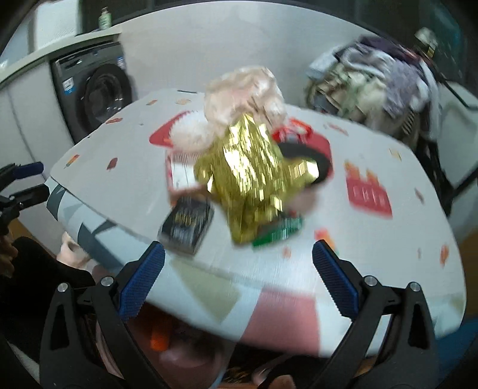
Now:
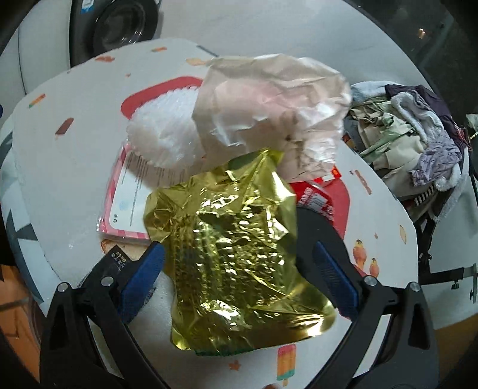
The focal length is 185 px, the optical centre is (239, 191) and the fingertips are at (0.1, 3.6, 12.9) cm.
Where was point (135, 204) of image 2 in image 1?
[187, 174]
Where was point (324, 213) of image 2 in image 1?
[300, 144]
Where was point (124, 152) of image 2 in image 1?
[168, 156]
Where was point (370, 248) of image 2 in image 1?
[360, 164]
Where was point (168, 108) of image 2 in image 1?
[189, 120]
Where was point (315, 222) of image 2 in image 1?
[295, 148]
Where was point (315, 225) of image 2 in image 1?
[296, 149]
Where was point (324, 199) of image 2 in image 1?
[296, 136]
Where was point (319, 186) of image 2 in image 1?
[290, 132]
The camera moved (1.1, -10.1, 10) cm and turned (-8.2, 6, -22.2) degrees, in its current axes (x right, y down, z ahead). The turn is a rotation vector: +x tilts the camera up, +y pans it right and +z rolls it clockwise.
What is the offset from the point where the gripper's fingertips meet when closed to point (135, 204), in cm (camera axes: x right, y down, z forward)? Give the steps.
Same point in image 1: (187, 174)
Lens distortion: large, but it mostly cancels out here
With the camera's turn undone = (187, 174) rotated by (8.2, -6, 22.2) degrees = (180, 123)
Disparity in y = 123 - 204 = -81 px
Pixels from centre = 123 - 191 = -68 px
Depth = (focal length * move down - pixels from centre * move ahead) / disparity = (185 * (-10.1) - (-68) * 10) / (-81) = (-1868.5 - (-680)) / (-81) = -1188.5 / (-81) = 14.7 cm
Right of the camera: about -9.4 cm
Down from the camera: about 1.1 cm
From the fingertips = (right, down, depth) - fingertips = (-9.4, 1.1, 14.7) - (0.1, 3.6, 12.9) = (-9.5, -2.5, 1.8) cm
Between the fingers? no
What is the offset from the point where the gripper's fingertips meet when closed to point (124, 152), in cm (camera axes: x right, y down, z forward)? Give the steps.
Same point in image 1: (168, 156)
Lens distortion: large, but it mostly cancels out here
With the camera's turn undone = (168, 156) rotated by (8.2, -6, 22.2) degrees = (167, 95)
Disparity in y = 95 - 152 = -57 px
Pixels from centre = 95 - 191 = -96 px
Depth = (focal length * move down - pixels from centre * move ahead) / disparity = (185 * (-10.1) - (-96) * 10) / (-57) = (-1868.5 - (-960)) / (-57) = -908.5 / (-57) = 15.9 cm
Right of the camera: about -11.8 cm
Down from the camera: about -4.1 cm
From the fingertips = (right, down, depth) - fingertips = (-11.8, -4.1, 15.9) - (0.1, 3.6, 12.9) = (-11.9, -7.7, 3.0) cm
Between the fingers? no
